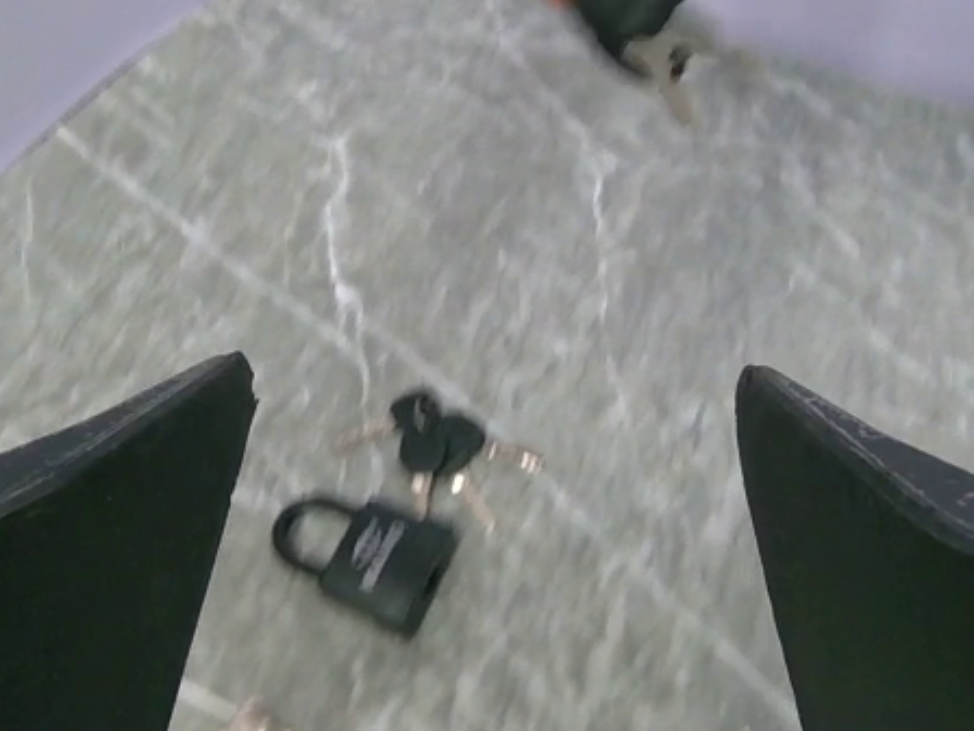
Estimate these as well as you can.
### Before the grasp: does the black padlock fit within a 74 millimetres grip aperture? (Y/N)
Y

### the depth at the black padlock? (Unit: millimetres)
406 millimetres

